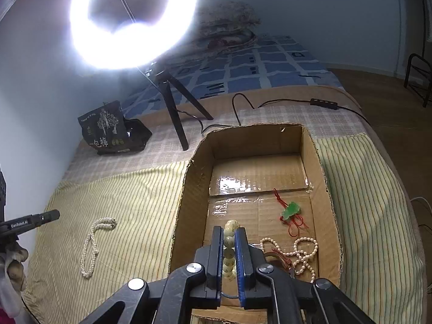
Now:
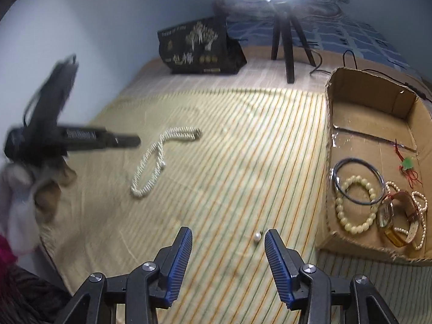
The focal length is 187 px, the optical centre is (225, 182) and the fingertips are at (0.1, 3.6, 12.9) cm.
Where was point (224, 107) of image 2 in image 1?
[130, 193]
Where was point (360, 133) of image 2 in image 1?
[236, 193]
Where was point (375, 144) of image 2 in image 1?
[254, 200]
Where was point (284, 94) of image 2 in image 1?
[173, 169]
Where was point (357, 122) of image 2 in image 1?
[236, 181]
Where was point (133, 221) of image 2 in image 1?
[87, 295]
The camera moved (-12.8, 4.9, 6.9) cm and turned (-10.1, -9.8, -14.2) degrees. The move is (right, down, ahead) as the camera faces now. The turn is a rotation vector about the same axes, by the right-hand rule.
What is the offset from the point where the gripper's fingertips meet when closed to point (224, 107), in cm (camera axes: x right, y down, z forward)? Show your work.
Match in image 1: (130, 193)
Lens distortion: too large to triangulate
Depth ≈ 31.4 cm
Right of the camera ≈ -0.3 cm
Down from the camera ≈ -13.4 cm
From the fingertips = (right, down, depth) - fingertips = (-0.3, -13.4, 31.4) - (0.1, 3.6, 12.9) = (-0.4, -17.0, 18.5) cm
If I closed now, would that point be between the fingertips? no
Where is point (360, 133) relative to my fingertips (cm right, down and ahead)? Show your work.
Match in image 1: (236, 193)
Lens distortion: too large to triangulate
Depth ≈ 21.0 cm
Right of the camera ≈ 19.3 cm
Down from the camera ≈ -7.2 cm
From the fingertips = (right, down, depth) - fingertips = (19.3, -7.2, 21.0) - (0.1, 3.6, 12.9) = (19.2, -10.8, 8.1) cm
If I closed now, would that point be between the fingertips? no
